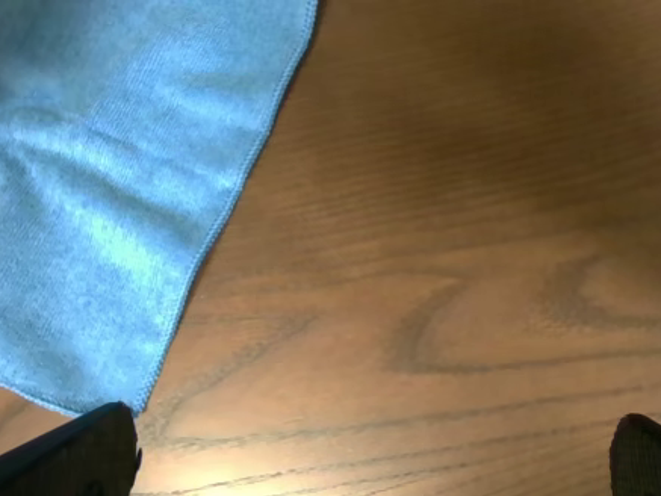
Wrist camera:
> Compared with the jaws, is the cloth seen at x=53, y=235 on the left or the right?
My answer: left.
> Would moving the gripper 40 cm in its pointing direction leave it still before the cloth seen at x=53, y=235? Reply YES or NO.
NO
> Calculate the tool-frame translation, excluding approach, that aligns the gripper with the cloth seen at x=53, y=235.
You'd move 17.5 cm left and 2.3 cm down.
